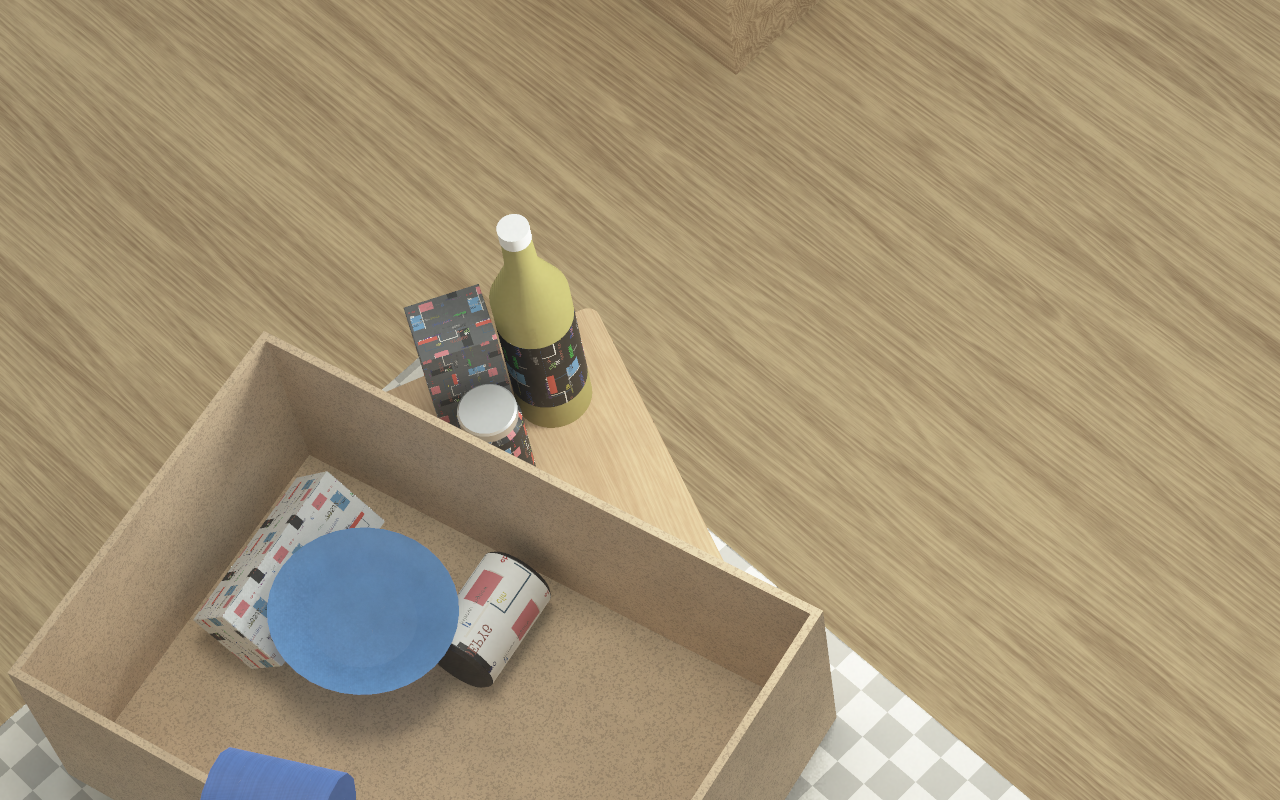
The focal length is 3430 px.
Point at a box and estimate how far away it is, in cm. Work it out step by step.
Position in the image: (456, 347)
Opposite edges: (423, 369), (498, 345)
Size in the image = √((498 - 423)² + (369 - 345)²) = 79 px
True size ≈ 7.4 cm
Depth = focal length × true size / size in the image = 3430 × 7.4 / 79 = 321.3 cm
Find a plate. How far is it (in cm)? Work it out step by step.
Position in the image: (363, 611)
Opposite edges: (267, 611), (458, 611)
Size in the image = 458 - 267 = 191 px
True size ≈ 17.6 cm
Depth = focal length × true size / size in the image = 3430 × 17.6 / 191 = 316.1 cm
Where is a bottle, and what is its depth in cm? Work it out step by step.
Position in the image: (538, 331)
Opposite edges: (497, 330), (574, 310)
Size in the image = √((574 - 497)² + (330 - 310)²) = 80 px
True size ≈ 7.5 cm
Depth = focal length × true size / size in the image = 3430 × 7.5 / 80 = 321.6 cm
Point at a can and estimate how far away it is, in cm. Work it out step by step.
Position in the image: (494, 617)
Opposite edges: (451, 674), (525, 564)
Size in the image = √((525 - 451)² + (674 - 564)²) = 133 px
True size ≈ 12.4 cm
Depth = focal length × true size / size in the image = 3430 × 12.4 / 133 = 319.8 cm
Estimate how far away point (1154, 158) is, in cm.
430.4
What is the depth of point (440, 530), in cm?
329.9
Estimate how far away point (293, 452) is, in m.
3.32
